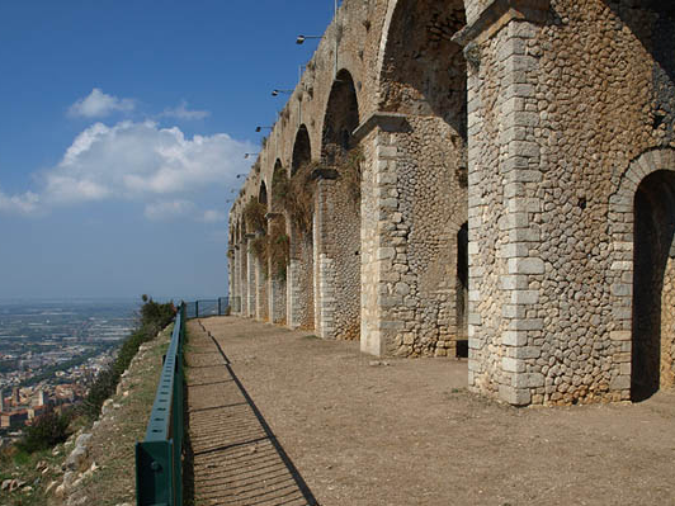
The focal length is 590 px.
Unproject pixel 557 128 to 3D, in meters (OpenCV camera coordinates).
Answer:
(2.75, -1.55, 7.22)

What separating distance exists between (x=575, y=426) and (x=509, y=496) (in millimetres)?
2279

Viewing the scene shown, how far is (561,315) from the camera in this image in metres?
7.14

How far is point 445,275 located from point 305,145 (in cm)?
912

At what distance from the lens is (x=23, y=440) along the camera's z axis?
939cm

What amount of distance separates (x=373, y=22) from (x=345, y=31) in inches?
84.5

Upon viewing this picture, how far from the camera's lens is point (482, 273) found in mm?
7798

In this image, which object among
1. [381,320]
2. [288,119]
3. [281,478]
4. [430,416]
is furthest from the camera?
[288,119]

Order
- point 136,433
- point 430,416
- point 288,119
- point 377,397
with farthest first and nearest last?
point 288,119, point 377,397, point 430,416, point 136,433

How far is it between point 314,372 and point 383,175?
13.4ft

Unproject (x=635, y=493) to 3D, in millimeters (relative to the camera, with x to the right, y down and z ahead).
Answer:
(2227, 1805, 4310)

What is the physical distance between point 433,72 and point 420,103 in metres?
0.65

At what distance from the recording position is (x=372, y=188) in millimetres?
12068

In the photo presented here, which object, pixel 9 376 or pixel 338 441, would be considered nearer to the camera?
pixel 338 441

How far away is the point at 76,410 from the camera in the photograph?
11.1 m

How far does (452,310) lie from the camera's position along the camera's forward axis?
39.5 ft

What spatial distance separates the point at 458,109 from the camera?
12.0 meters

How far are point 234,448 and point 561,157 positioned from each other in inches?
201

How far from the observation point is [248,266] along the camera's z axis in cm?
3009

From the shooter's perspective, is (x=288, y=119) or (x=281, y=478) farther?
(x=288, y=119)

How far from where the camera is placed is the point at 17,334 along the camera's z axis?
51081 millimetres

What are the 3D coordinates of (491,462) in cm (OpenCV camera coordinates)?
(137, 185, 514)

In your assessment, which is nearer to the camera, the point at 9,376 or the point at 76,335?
the point at 9,376
